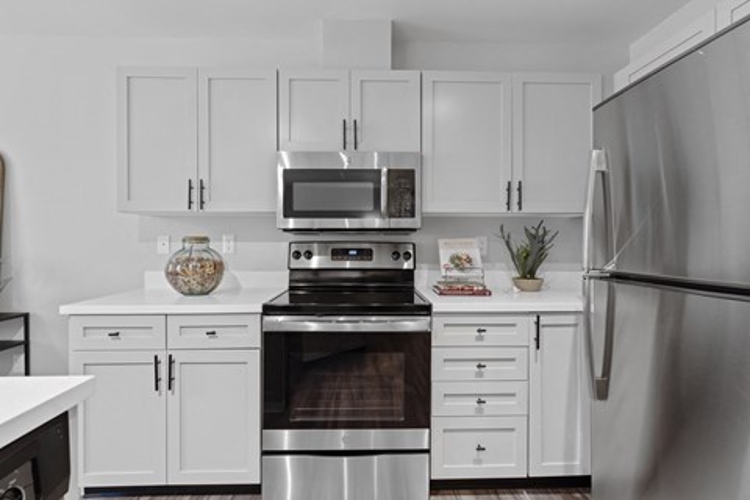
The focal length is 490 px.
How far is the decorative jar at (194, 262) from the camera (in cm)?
245.7
